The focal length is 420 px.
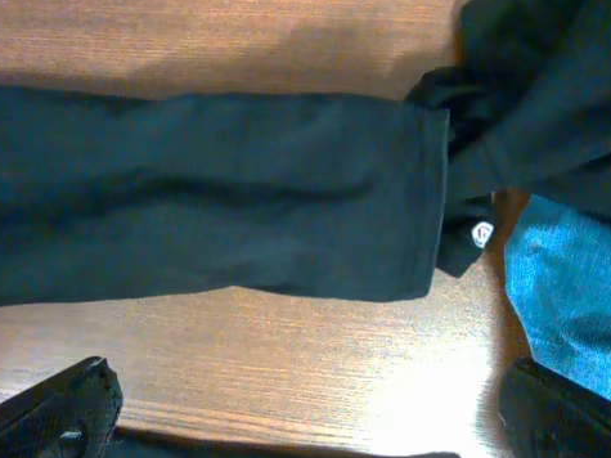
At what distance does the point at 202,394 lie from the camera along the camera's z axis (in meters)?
0.31

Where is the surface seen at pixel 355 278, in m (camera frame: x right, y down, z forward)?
(0.033, 0.033, 0.277)

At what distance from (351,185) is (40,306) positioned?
252 millimetres

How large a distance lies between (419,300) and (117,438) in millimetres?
253

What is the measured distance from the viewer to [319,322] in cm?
30.5

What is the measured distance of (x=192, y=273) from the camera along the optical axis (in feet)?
0.95

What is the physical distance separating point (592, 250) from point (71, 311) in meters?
0.36

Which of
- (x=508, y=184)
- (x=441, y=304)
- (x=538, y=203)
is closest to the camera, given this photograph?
(x=508, y=184)

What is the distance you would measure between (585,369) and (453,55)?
0.21m

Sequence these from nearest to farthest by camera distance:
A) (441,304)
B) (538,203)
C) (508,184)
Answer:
(508,184)
(538,203)
(441,304)

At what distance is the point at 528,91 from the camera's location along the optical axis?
23.2 centimetres

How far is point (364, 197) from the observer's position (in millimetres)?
253

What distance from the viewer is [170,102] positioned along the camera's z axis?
0.26 m

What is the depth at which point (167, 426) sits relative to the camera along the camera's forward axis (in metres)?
0.32

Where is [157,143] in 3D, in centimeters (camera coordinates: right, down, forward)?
(-9.6, -5.6, 27.1)

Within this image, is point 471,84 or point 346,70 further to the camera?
point 346,70

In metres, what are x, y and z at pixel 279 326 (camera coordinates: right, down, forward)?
(-0.019, 0.071, 0.306)

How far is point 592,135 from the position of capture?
22.7 cm

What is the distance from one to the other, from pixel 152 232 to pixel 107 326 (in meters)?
0.09

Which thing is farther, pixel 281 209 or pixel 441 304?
pixel 441 304

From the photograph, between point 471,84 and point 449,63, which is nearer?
point 471,84

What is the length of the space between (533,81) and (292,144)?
142 millimetres

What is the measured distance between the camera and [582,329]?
0.25 metres
